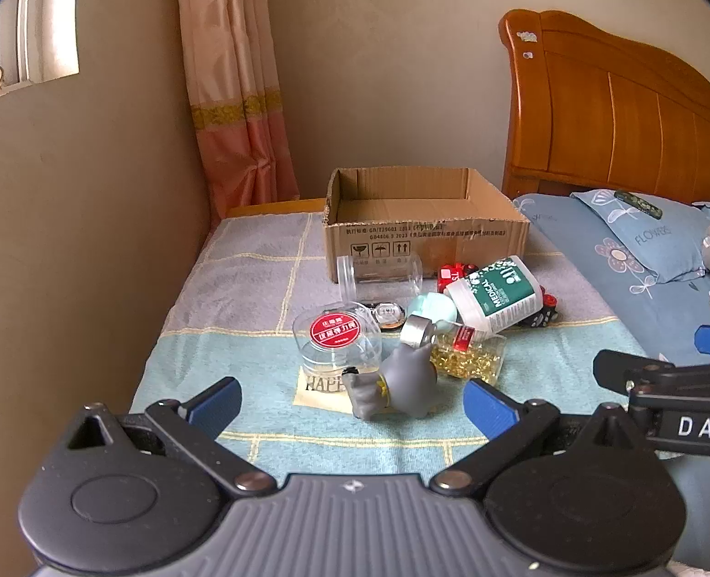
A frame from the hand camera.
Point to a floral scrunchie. not in frame
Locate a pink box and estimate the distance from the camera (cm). pink box not found
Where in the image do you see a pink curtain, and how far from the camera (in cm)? (238,111), 69 centimetres
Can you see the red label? yes
